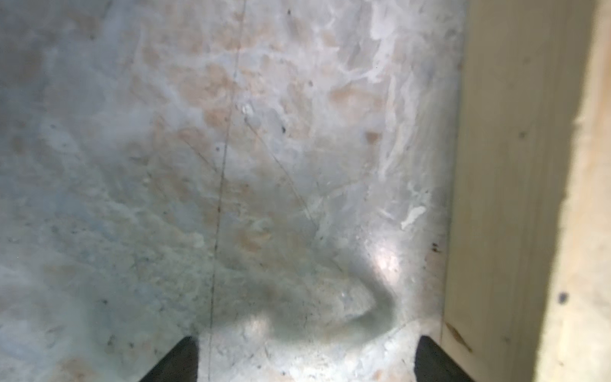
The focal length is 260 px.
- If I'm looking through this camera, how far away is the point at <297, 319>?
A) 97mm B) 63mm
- A) 97mm
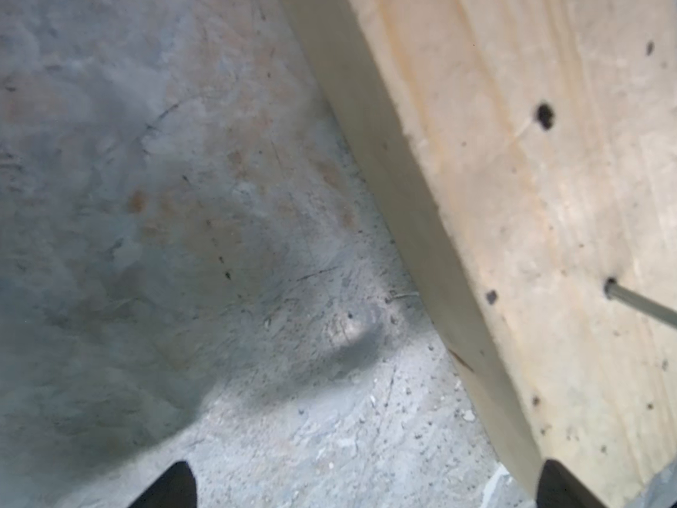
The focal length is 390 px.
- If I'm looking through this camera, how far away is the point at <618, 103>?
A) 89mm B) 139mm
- A) 89mm
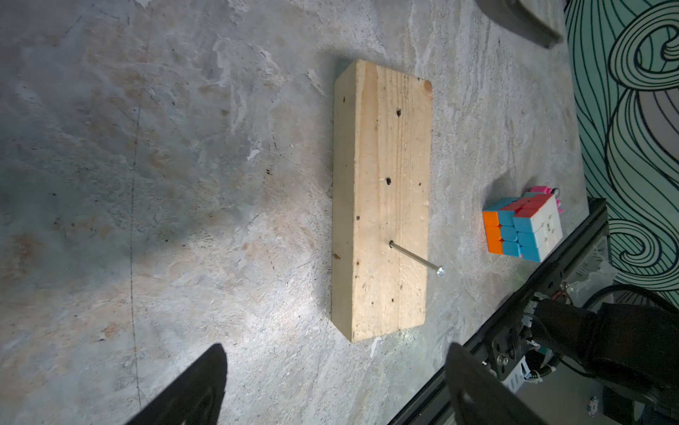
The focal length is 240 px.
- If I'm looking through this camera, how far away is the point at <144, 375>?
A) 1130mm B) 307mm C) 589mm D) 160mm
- D) 160mm
